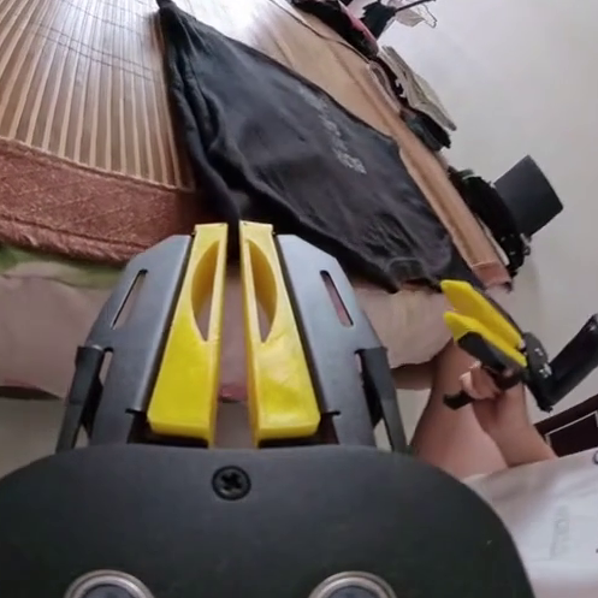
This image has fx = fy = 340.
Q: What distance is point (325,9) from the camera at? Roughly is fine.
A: 108 cm
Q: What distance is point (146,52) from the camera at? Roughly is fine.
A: 25 cm
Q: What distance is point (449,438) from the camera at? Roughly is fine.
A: 52 cm
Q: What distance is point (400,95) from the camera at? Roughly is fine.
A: 100 cm
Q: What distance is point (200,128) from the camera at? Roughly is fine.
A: 25 cm
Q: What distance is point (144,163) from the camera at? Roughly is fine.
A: 20 cm
